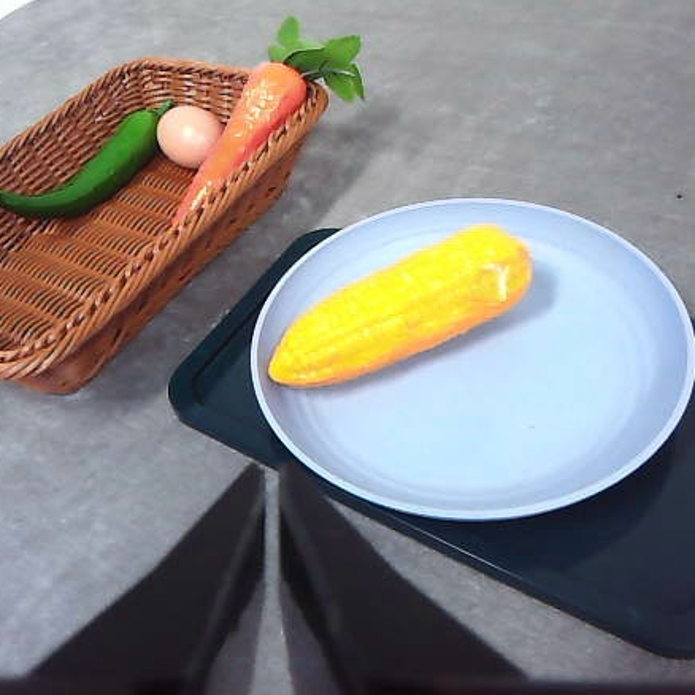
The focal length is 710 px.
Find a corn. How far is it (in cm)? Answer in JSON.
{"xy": [407, 307], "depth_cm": 33.3}
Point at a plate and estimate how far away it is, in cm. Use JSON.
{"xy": [549, 400], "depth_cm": 32.8}
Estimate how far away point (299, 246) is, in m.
0.451
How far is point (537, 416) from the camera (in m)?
0.324
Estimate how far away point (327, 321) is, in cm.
33.8
